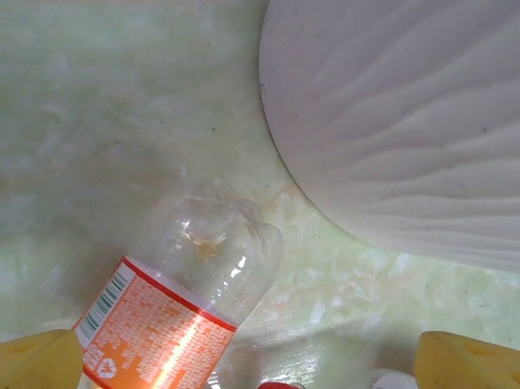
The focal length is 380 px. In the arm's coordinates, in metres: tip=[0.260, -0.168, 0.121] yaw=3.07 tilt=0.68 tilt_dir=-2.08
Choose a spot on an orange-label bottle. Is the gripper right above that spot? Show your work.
Orange-label bottle: pixel (162, 339)
Spot straight below the gripper: (205, 300)
Gap right in the picture ≈ -0.016 m
Gap up in the picture ≈ -0.013 m
Picture right, in the arm's axes = (cos(yaw), sin(yaw)) = (cos(3.07), sin(3.07)) = (-0.997, 0.072)
Picture up, in the arm's axes = (-sin(yaw), cos(yaw)) = (-0.072, -0.997)
Move = gap right · picture right + gap up · picture up = -0.016 · (-0.997, 0.072) + (-0.013) · (-0.072, -0.997) = (0.017, 0.012) m
Goal = tip + move = (0.260, -0.168) + (0.017, 0.012) = (0.277, -0.156) m
Distance to move = √(0.017² + 0.012²) = 0.021 m
Lined up (within 0.02 m)? 0.021 ≥ 0.02, so no
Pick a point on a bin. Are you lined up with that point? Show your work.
Bin: pixel (414, 125)
Spot straight below the gripper: (205, 300)
Gap right in the picture ≈ 0.052 m
Gap up in the picture ≈ 0.058 m
Picture right, in the arm's axes = (cos(yaw), sin(yaw)) = (cos(3.07), sin(3.07)) = (-0.997, 0.072)
Picture up, in the arm's axes = (-sin(yaw), cos(yaw)) = (-0.072, -0.997)
Move = gap right · picture right + gap up · picture up = 0.052 · (-0.997, 0.072) + 0.058 · (-0.072, -0.997) = (-0.056, -0.054) m
Goal = tip + move = (0.260, -0.168) + (-0.056, -0.054) = (0.204, -0.222) m
Distance to move = √((-0.056)² + (-0.054)²) = 0.078 m
Lined up (within 0.02 m)? 0.078 ≥ 0.02, so no
